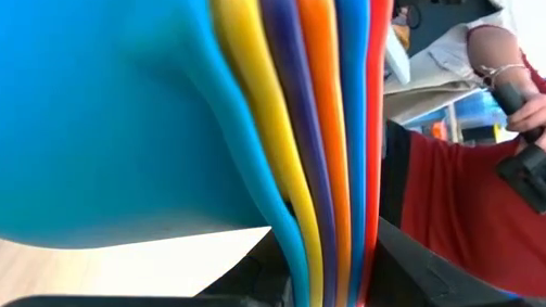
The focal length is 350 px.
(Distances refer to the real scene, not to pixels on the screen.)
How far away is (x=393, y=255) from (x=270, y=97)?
4.3 centimetres

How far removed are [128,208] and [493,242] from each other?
70.5 centimetres

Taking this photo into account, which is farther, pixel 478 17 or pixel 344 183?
pixel 478 17

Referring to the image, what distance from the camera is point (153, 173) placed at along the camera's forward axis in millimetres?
73

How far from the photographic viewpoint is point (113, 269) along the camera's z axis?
0.150 metres

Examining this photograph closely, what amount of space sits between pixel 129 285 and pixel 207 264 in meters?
0.050

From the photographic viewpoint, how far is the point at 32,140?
0.074m

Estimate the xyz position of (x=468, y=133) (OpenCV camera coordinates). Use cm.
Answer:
(139.9, -14.0, 242.5)

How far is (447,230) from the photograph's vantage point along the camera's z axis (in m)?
0.672

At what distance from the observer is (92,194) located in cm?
7.9

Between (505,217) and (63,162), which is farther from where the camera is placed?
(505,217)

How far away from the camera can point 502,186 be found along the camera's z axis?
2.025ft

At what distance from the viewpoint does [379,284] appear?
7.8 centimetres

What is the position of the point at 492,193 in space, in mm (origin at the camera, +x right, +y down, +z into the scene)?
(408, 75, 623)

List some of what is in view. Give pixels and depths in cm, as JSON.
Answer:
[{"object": "red shirt", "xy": [466, 214], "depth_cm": 65.2}]

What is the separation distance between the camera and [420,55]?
3.667 ft

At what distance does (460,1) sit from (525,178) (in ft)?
1.319

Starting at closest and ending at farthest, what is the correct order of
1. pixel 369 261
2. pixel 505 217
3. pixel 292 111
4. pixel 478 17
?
1. pixel 292 111
2. pixel 369 261
3. pixel 505 217
4. pixel 478 17
